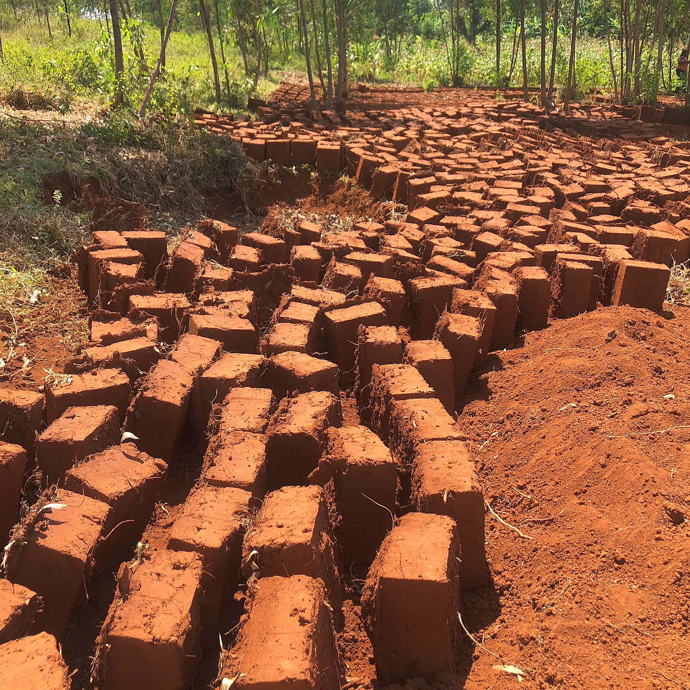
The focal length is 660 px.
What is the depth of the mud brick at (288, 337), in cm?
393.6
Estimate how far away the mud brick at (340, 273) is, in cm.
487.1
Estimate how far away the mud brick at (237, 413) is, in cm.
327.5
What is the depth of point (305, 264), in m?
5.23
